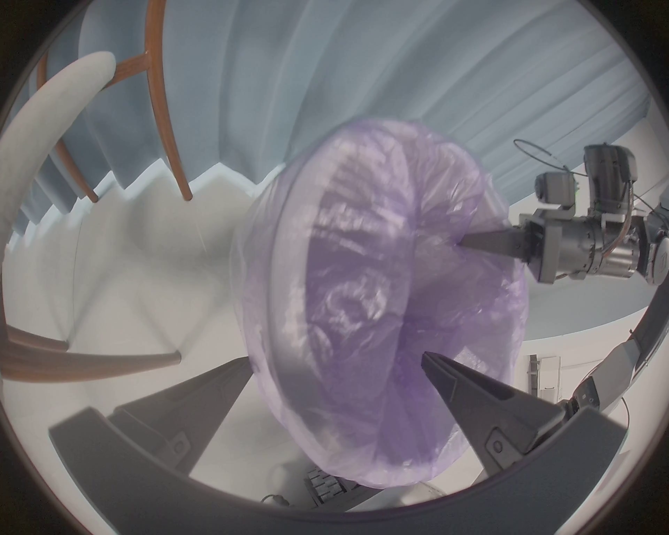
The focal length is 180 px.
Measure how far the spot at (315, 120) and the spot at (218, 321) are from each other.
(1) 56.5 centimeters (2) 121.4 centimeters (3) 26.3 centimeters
1
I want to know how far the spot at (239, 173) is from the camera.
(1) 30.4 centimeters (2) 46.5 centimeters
2
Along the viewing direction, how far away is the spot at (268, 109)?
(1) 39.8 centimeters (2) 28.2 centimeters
2
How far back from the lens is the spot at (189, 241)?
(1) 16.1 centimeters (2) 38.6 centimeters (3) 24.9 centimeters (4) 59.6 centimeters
2
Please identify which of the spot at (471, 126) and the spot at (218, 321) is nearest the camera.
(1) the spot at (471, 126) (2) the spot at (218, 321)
2
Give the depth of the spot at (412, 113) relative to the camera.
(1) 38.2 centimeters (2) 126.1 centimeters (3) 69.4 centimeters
1
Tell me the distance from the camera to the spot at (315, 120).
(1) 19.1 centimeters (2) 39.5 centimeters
2
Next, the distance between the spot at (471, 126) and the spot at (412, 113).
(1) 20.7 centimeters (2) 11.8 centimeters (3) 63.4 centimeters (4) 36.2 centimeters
4
